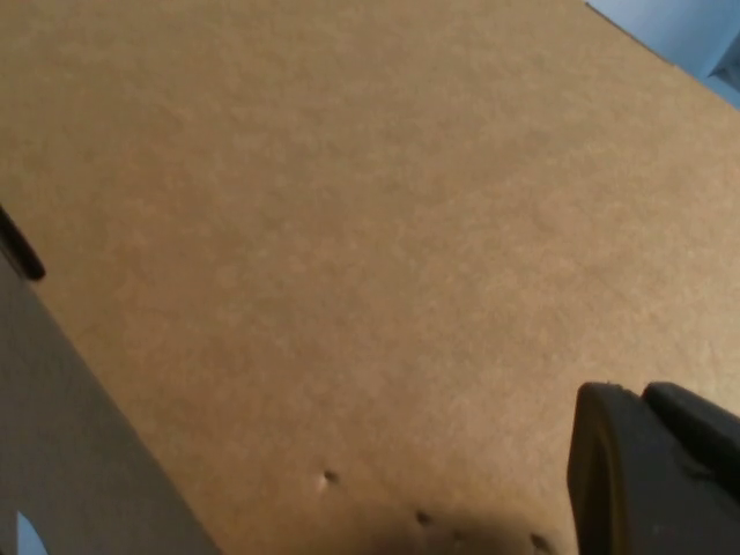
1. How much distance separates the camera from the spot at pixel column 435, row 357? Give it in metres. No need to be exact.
~0.14 metres.
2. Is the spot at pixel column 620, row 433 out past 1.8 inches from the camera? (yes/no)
Yes.
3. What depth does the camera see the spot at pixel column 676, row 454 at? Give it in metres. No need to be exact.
~0.09 metres.
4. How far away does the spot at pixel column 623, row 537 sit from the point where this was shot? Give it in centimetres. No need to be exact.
~7 centimetres.
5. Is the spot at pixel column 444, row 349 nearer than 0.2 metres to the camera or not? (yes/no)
Yes.
